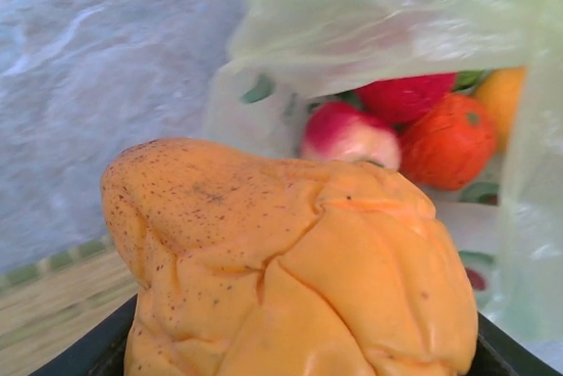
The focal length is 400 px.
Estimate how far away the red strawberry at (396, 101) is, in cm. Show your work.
Physical size ≈ 4.9 cm
Edges: (364, 106), (445, 94)
Size in pixels = √((445 - 364)² + (106 - 94)²) = 82 px
Depth = focal length · physical size / size in pixels = 400 · 4.9 / 82 = 23.9 cm
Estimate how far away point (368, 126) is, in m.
0.226
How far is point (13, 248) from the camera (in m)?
0.210
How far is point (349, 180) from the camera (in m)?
0.080
